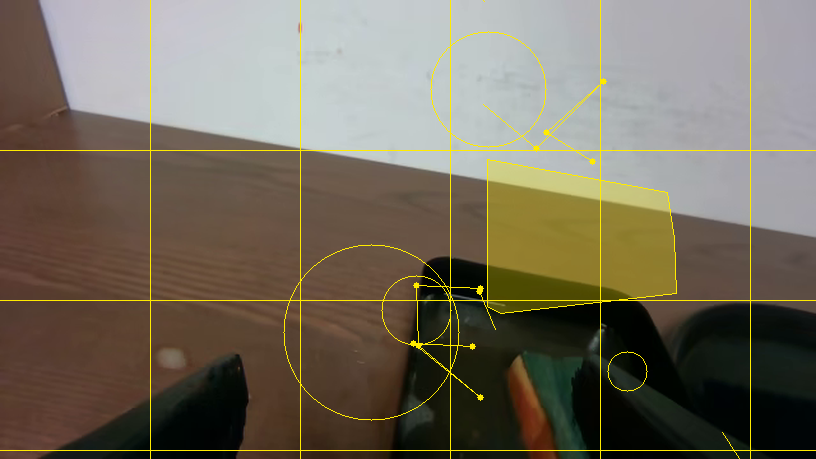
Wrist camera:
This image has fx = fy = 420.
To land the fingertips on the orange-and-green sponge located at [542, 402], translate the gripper 0.083 meters right, 0.139 meters down and 0.114 meters forward.
